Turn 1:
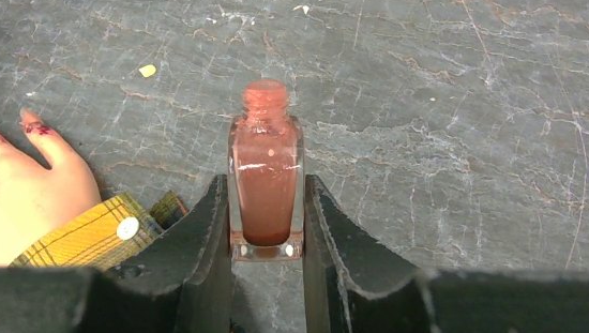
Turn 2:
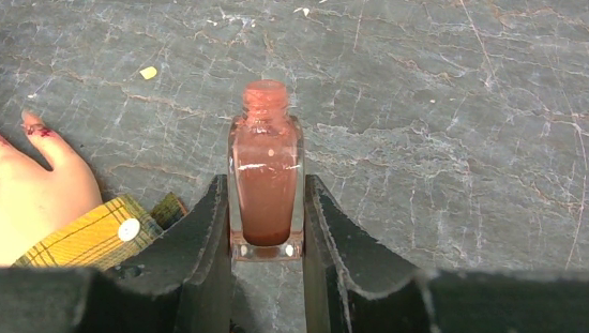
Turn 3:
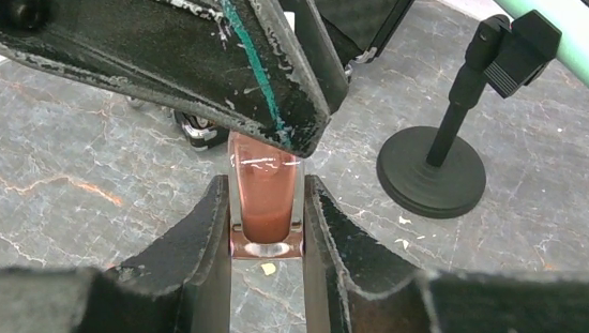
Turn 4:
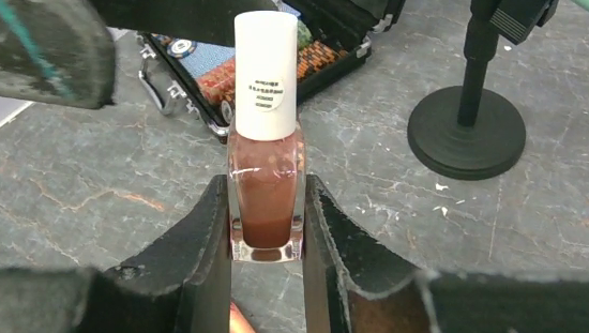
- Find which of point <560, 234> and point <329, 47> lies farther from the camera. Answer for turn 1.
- point <329, 47>
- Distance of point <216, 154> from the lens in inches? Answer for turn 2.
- 12.0 in
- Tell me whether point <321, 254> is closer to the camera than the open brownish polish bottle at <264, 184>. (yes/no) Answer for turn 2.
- yes
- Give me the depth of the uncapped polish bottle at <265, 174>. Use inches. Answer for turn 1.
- 4.7 in
